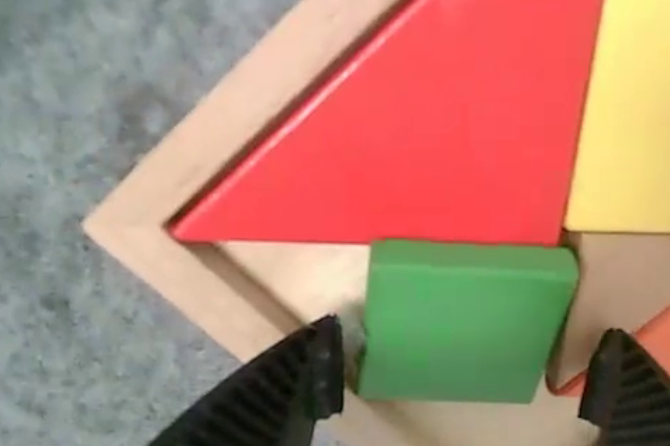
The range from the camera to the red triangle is 0.11 m.
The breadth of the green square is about 0.04 m.
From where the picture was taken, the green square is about 0.12 m away.
